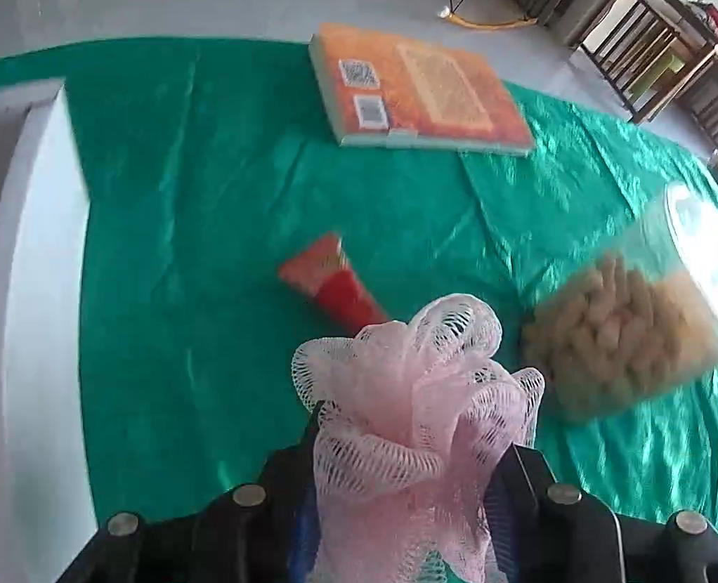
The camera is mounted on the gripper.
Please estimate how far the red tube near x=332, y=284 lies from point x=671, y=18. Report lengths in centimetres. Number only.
243.3
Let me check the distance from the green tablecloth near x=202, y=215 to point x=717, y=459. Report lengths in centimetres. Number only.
50.9
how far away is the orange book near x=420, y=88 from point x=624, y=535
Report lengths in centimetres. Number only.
38.1
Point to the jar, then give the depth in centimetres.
x=643, y=312, 20.5 cm
